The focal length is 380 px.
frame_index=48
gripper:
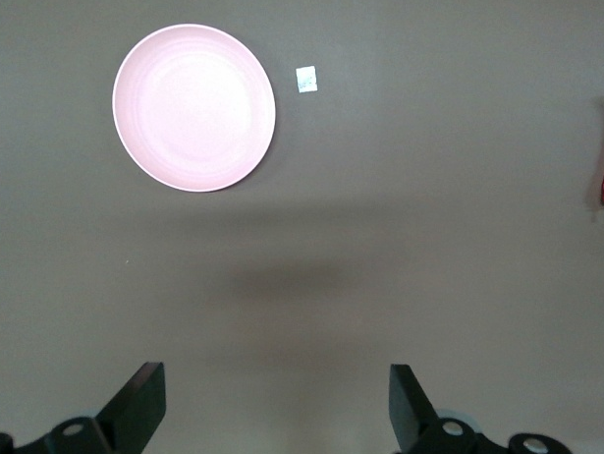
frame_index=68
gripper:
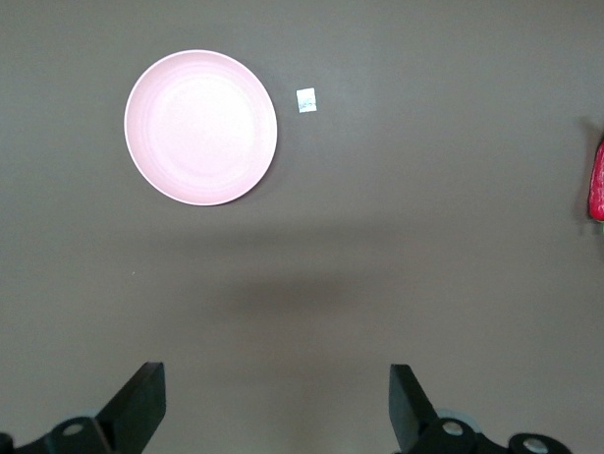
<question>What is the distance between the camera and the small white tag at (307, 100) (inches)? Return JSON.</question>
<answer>{"value_in": 20.5}</answer>
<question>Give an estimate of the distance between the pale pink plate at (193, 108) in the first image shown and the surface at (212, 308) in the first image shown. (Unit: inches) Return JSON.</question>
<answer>{"value_in": 11.0}</answer>
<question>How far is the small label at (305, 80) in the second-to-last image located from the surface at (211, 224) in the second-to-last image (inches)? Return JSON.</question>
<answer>{"value_in": 9.0}</answer>
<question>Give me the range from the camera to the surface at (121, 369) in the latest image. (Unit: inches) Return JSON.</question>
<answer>{"value_in": 23.0}</answer>
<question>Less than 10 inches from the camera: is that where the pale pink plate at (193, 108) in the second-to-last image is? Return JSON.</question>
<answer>{"value": false}</answer>
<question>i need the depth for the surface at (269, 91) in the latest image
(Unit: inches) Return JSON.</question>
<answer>{"value_in": 20.3}</answer>
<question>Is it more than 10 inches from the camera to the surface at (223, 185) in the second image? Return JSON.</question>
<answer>{"value": true}</answer>
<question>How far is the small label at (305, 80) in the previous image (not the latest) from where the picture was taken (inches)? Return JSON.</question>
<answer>{"value_in": 19.2}</answer>
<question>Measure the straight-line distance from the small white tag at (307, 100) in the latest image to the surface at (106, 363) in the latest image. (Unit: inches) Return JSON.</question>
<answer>{"value_in": 19.5}</answer>
